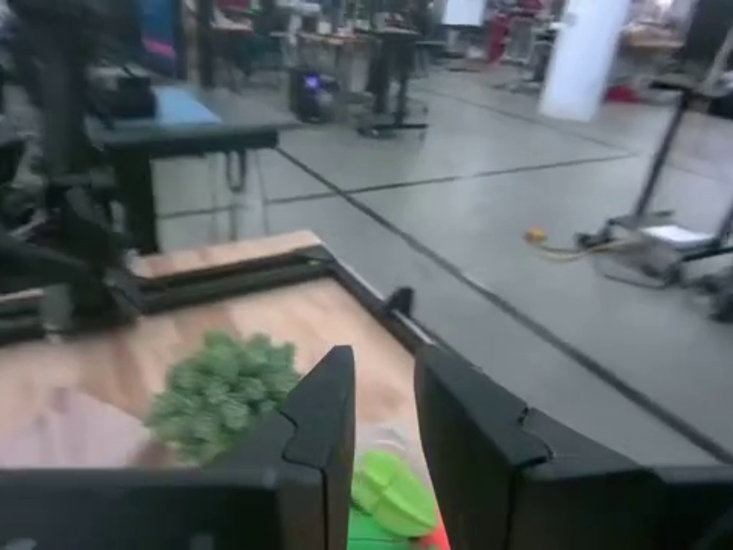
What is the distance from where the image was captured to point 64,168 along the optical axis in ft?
1.815

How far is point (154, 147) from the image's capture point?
98.5cm

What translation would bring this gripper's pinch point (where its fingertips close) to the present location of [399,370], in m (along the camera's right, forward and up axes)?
(0.037, 0.537, -0.104)

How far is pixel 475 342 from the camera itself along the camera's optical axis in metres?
2.236

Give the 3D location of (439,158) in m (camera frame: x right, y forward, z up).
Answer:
(0.670, 4.691, 1.092)

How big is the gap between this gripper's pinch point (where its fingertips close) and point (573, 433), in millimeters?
48

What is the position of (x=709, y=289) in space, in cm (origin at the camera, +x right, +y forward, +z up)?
(196.2, 293.9, -8.3)

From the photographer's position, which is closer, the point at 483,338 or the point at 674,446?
the point at 674,446

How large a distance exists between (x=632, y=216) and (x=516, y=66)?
3.954 m

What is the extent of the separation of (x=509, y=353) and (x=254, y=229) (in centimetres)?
164.3

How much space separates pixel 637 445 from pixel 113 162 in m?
1.880

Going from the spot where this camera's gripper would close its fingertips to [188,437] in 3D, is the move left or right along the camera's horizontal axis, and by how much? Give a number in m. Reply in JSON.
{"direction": "left", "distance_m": 0.151}

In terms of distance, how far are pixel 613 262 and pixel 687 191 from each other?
1.573 metres

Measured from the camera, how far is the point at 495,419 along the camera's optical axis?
7.1 cm

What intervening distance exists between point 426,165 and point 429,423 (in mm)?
4518

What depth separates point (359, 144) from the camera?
4882 mm

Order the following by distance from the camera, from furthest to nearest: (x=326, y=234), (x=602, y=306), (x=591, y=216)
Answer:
(x=591, y=216) → (x=326, y=234) → (x=602, y=306)

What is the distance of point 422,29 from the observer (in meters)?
5.215

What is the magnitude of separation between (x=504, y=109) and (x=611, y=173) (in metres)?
2.112

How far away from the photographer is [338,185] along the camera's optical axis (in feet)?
12.538

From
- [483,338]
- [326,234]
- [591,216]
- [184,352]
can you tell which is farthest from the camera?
[591,216]

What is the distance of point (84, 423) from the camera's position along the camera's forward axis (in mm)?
477

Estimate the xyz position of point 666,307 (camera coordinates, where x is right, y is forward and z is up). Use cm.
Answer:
(159.6, 272.4, -17.5)

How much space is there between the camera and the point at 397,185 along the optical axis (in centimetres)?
395.9

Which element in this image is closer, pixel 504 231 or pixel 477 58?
pixel 504 231

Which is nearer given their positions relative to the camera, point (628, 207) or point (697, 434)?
point (697, 434)

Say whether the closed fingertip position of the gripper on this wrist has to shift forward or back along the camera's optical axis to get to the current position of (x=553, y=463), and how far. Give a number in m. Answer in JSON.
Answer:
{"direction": "back", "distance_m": 0.051}
